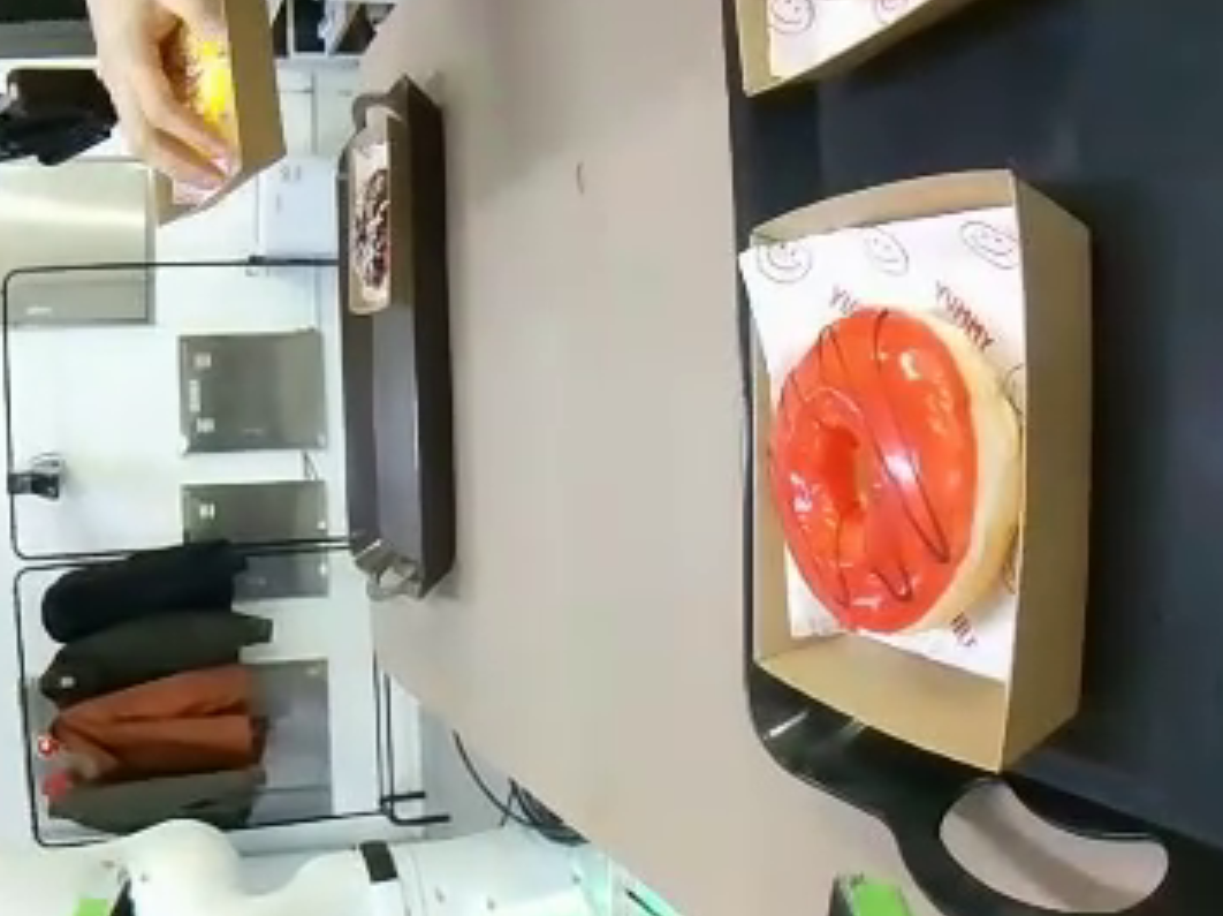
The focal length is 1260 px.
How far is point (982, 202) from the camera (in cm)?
28.7
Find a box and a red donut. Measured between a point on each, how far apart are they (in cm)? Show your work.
Box: pixel (979, 720), depth ≈ 30.5 cm
Red donut: pixel (893, 454), depth ≈ 31.9 cm
Difference in the image plane ≈ 7.2 cm
Depth difference = 31.9 − 30.5 = 1.4 cm
Distance = √(difference in the image plane² + depth difference²) = √(7.2² + 1.4²) = 7.3 cm
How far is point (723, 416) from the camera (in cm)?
50.0
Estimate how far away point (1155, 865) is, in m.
0.272
